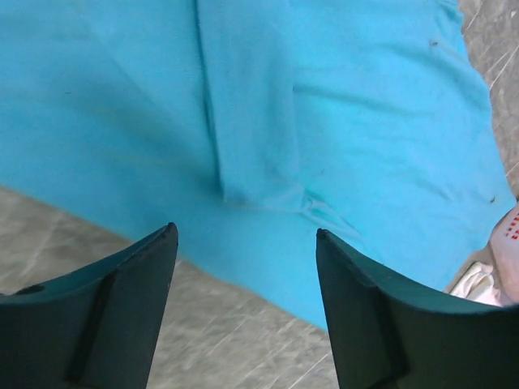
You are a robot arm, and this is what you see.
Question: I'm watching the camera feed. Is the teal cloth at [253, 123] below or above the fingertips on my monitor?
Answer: above

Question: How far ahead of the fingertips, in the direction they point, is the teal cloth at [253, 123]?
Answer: approximately 3.6 in

